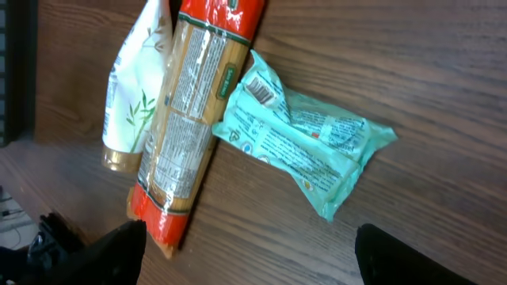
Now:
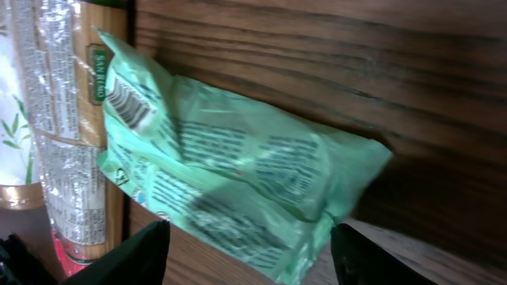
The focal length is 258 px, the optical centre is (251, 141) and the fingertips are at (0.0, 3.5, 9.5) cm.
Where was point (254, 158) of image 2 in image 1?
[331, 126]
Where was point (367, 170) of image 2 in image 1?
[386, 139]
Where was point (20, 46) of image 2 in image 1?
[186, 58]
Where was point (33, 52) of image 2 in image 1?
[194, 63]
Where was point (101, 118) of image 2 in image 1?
[218, 106]
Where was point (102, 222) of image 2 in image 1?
[192, 181]
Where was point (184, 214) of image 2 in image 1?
[278, 156]
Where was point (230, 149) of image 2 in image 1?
[318, 120]
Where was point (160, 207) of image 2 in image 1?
[263, 151]
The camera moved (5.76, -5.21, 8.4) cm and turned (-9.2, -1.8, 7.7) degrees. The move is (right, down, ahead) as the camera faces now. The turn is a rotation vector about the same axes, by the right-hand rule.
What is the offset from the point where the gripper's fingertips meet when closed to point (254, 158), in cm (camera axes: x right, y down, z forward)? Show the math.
Match in image 1: (331, 126)
Lens distortion: small
Corrected for the turn = (331, 126) rotated by (9.2, 1.8, -7.7) degrees = (337, 72)
Shift in y = 72 − 158 = -86 px
Pixels from centre = 72 − 141 = -69 px
Depth = (focal length × move down − pixels from centre × move ahead) ÷ shift = (258 × (-5.21) − (-69) × 8.4) ÷ (-86) = (-1344.18 − (-579.6)) ÷ (-86) = -764.58 ÷ (-86) = 8.9 cm
Right of the camera = (x − centre x) × depth ÷ focal length = (254 − 251) × 8.9 ÷ 258 = 0.1 cm
Down from the camera = (y − centre y) × depth ÷ focal length = (158 − 141) × 8.9 ÷ 258 = 0.6 cm
Offset = (right, down, depth) − fingertips = (0.1, 0.6, 8.9) − (0.0, 3.5, 9.5) = (0.1, -2.9, -0.6) cm
Would the fingertips close on that exact spot? no
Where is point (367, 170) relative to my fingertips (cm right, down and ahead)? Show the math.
Match in image 1: (386, 139)
Lens distortion: small
Corrected for the turn = (386, 139) rotated by (9.2, 1.8, -7.7) degrees = (395, 77)
Shift in y = 77 − 170 = -93 px
Pixels from centre = 77 − 141 = -64 px
Depth = (focal length × move down − pixels from centre × move ahead) ÷ shift = (258 × (-5.21) − (-64) × 8.4) ÷ (-93) = (-1344.18 − (-537.6)) ÷ (-93) = -806.58 ÷ (-93) = 8.7 cm
Right of the camera = (x − centre x) × depth ÷ focal length = (367 − 251) × 8.7 ÷ 258 = 3.9 cm
Down from the camera = (y − centre y) × depth ÷ focal length = (170 − 141) × 8.7 ÷ 258 = 1.0 cm
Offset = (right, down, depth) − fingertips = (3.9, 1.0, 8.7) − (0.0, 3.5, 9.5) = (3.9, -2.5, -0.8) cm
Would the fingertips close on that exact spot? no
